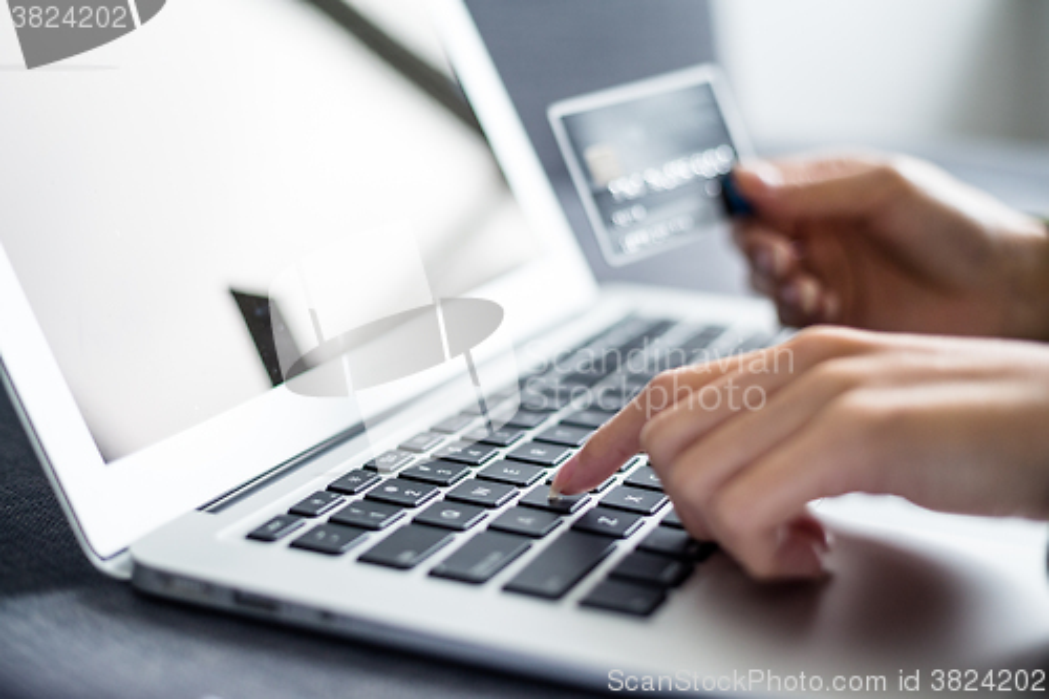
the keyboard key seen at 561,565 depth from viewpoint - 11.4 inches
